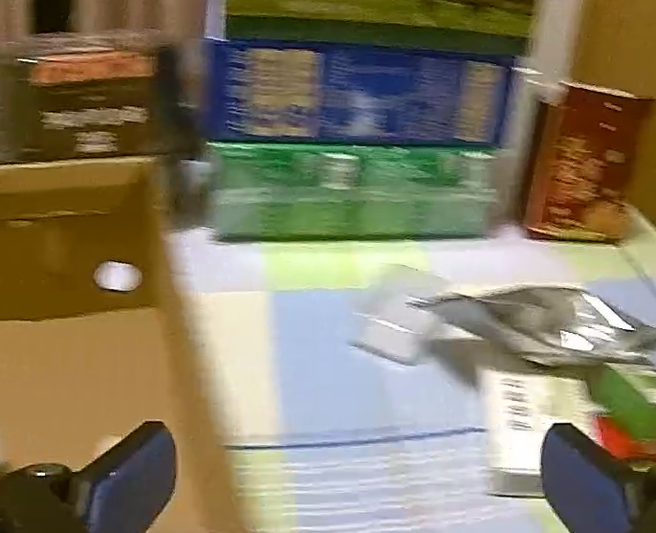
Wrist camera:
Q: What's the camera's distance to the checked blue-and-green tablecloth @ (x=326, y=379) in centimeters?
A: 50.2 cm
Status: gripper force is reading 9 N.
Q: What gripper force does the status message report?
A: 9 N
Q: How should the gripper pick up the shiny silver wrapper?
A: Pinch it gently by a raised fold, since it looks thin and crumpled and could tear.
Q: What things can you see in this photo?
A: There is an open cardboard box, several coloured boxes, a shiny silver wrapper, a small clear plastic piece and two dark gripper fingers.
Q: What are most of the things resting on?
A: They are resting on a surface covered with a checked cloth in pale blue, green, white and cream.
